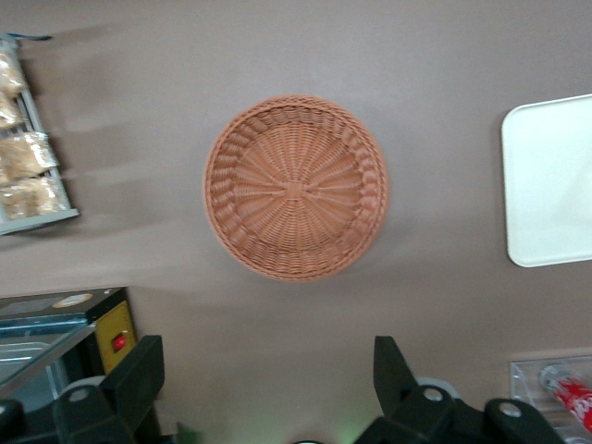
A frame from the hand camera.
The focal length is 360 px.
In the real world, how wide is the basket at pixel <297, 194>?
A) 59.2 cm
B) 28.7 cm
B
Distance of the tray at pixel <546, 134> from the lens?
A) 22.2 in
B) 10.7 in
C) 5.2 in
A
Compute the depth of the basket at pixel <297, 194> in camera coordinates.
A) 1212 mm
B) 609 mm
B
